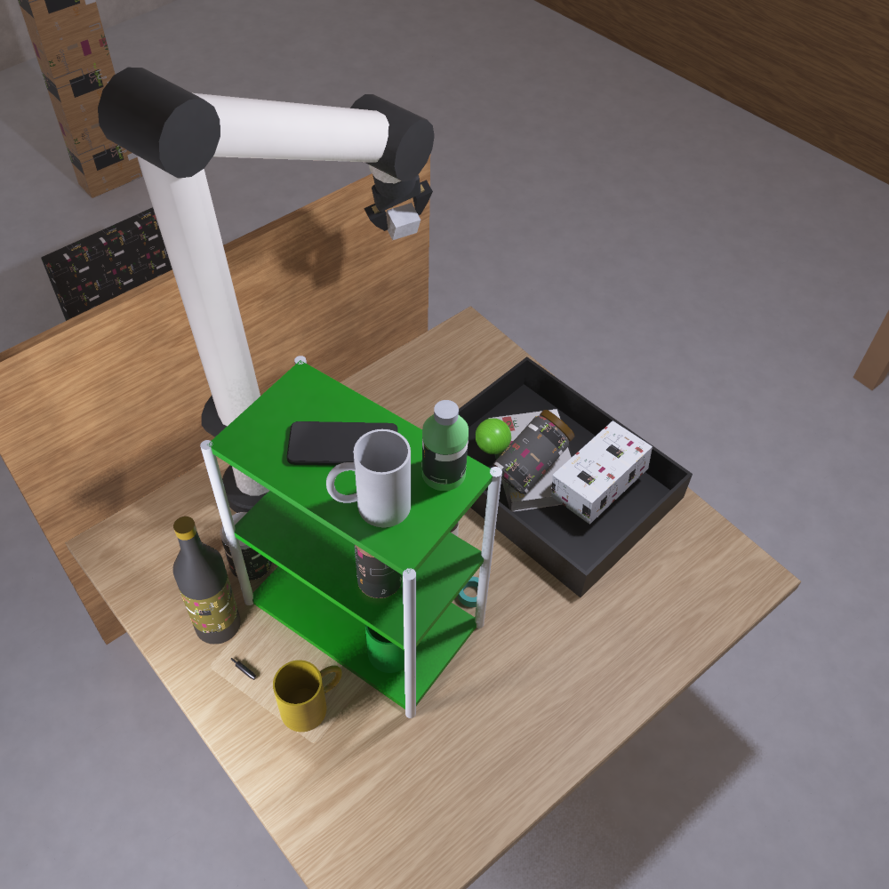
camera-to-bottle located at 204,586 distance: 146 cm
range the box located at 601,471 to the block located at 402,221: 56 cm
distance camera to point 460,410: 183 cm
distance from camera to the block located at 402,221: 171 cm
